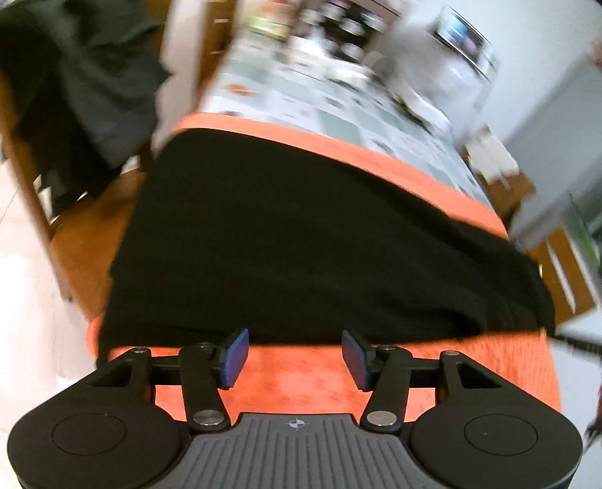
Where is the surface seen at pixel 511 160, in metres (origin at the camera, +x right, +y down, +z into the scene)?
(0.981, -0.406, 1.071)

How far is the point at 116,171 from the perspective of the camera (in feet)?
1.704

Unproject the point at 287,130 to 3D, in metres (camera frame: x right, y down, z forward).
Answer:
(-0.019, -0.169, 0.411)

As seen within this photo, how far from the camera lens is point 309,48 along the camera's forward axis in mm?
598

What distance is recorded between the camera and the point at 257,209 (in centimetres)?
28.0

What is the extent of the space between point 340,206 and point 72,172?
49.7cm

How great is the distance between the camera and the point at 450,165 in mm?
752

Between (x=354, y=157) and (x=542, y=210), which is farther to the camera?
(x=542, y=210)

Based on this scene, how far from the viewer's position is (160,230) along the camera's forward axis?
232 millimetres

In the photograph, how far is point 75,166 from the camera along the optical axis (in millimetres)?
421

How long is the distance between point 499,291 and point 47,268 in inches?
49.55

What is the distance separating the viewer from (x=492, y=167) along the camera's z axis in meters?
1.154

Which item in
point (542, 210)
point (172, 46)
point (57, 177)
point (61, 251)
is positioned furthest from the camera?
point (542, 210)

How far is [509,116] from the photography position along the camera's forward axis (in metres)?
1.178

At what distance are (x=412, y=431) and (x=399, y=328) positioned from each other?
0.231 m

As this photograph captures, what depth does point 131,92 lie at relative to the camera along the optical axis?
16.55 inches

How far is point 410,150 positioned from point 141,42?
61.5 cm

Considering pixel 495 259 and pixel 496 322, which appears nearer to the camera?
pixel 496 322

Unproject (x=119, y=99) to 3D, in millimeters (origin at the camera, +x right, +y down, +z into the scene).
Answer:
(-326, -270, 413)

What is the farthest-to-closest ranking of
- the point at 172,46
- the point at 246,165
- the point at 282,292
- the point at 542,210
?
the point at 542,210
the point at 172,46
the point at 246,165
the point at 282,292

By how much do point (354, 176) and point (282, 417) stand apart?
1.161ft

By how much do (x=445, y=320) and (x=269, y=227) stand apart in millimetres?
222

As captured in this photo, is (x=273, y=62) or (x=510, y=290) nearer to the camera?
(x=510, y=290)
